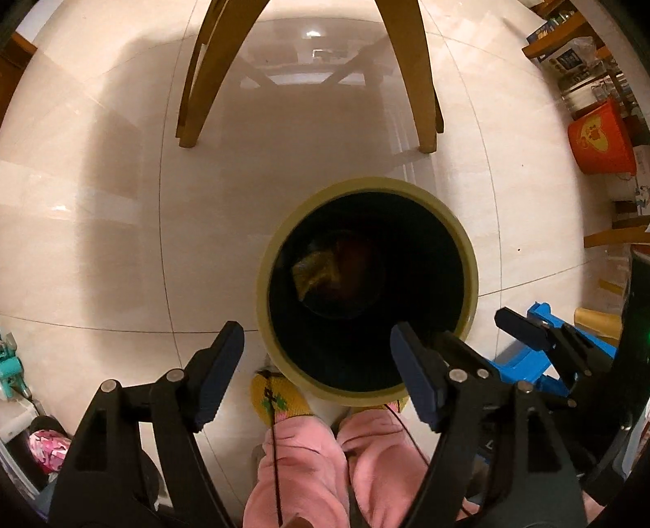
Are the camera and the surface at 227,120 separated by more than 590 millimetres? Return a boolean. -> False
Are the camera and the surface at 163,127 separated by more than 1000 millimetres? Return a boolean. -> False
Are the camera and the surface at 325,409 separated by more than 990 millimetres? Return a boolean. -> False
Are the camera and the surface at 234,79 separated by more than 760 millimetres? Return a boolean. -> False
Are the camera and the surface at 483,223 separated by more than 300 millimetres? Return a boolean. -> True
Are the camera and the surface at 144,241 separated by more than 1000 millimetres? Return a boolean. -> False
